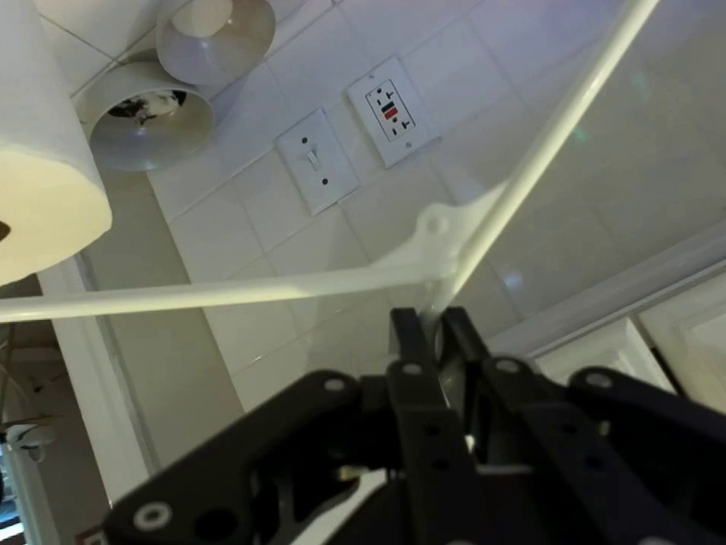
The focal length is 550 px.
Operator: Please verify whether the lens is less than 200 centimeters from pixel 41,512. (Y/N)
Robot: N.
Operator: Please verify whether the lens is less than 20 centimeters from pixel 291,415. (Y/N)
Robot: Y.
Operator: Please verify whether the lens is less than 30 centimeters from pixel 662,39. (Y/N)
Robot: N.
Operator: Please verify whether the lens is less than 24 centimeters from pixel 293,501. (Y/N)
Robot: Y.
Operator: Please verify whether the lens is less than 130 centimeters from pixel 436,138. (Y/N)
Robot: Y.
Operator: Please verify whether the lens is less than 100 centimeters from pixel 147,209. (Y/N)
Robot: Y.
